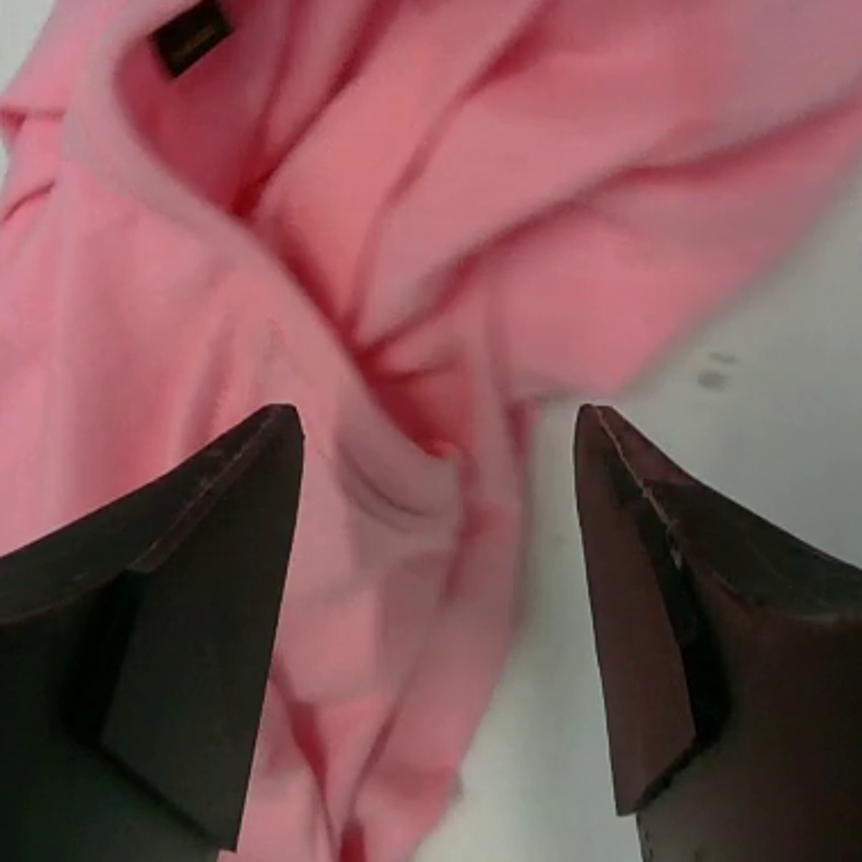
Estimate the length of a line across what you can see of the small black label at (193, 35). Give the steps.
True span ≈ 1.4 cm
Edges: (161, 57), (223, 15)
Span in pixels = √((223 - 161)² + (57 - 15)²) = 75 px
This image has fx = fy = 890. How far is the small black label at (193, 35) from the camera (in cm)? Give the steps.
Depth = focal length · true span / span in pixels = 890 · 1.4 / 75 = 16.6 cm
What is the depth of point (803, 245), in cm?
17.5
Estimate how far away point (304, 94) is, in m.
0.170
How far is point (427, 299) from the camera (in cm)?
16.9
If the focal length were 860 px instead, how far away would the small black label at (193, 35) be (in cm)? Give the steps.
Depth = focal length · true span / span in pixels = 860 · 1.4 / 75 = 16.1 cm
